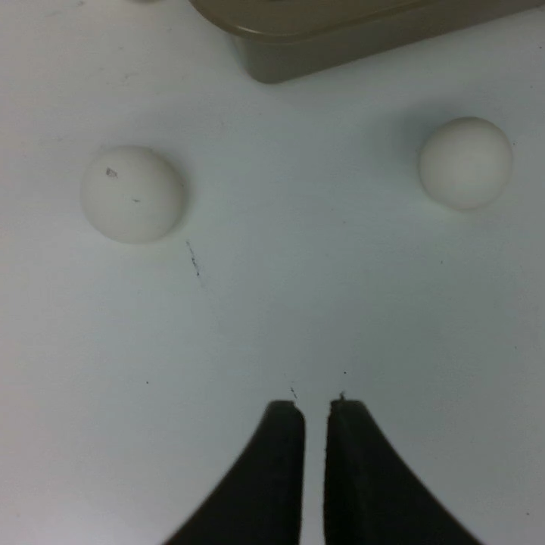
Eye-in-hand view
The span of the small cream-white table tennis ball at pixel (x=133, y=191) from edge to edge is 42mm.
